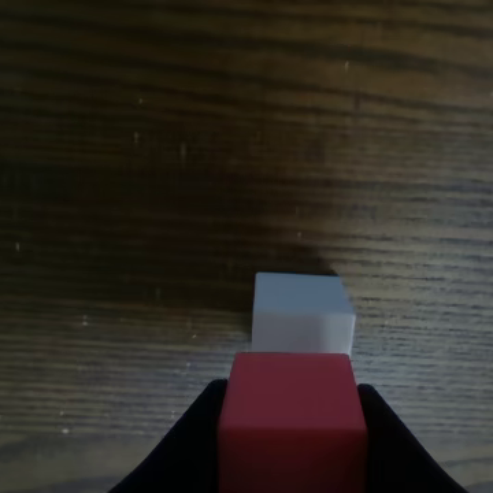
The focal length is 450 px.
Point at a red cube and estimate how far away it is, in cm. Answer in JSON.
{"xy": [291, 429], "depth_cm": 7.9}
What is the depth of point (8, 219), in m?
0.13
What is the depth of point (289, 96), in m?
0.12
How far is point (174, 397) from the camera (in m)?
0.15
